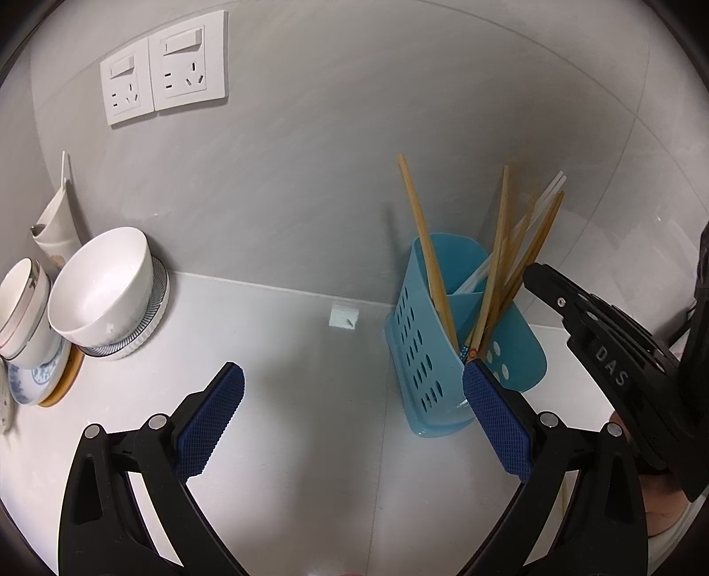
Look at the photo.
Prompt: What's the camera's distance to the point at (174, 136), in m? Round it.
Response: 0.19 meters

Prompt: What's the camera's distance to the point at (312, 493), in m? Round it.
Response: 0.20 meters

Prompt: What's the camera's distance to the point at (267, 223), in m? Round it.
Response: 0.27 meters

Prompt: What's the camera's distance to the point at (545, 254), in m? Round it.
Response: 0.25 meters

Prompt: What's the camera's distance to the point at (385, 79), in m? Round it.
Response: 0.15 meters

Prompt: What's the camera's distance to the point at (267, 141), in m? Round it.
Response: 0.20 meters

